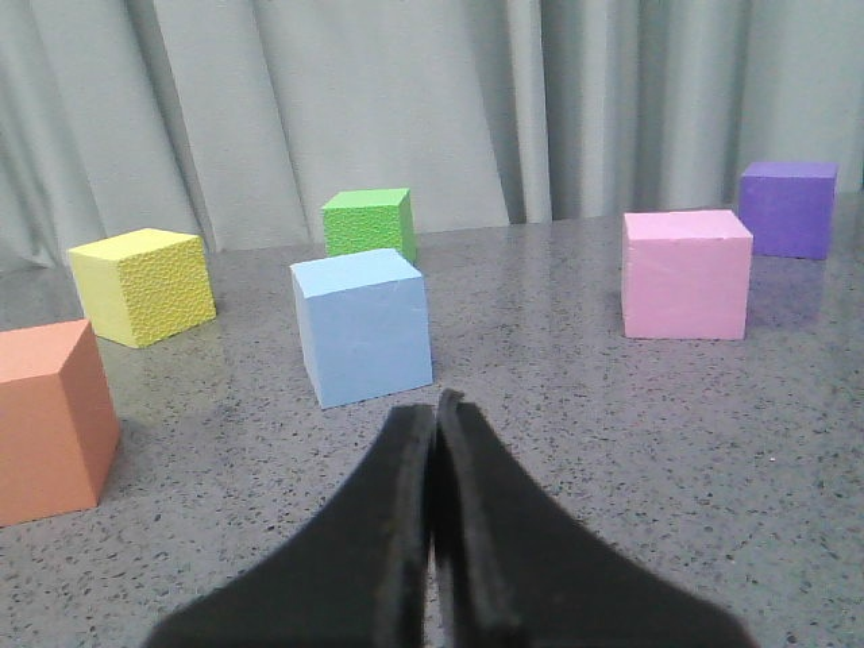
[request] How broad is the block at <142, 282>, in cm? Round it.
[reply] 8 cm
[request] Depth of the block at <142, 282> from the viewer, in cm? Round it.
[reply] 42 cm
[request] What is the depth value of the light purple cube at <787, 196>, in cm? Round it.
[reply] 48 cm
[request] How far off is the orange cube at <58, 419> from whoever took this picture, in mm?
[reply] 256 mm
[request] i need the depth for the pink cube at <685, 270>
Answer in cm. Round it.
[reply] 36 cm
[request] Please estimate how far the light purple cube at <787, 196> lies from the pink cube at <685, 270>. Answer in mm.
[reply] 175 mm
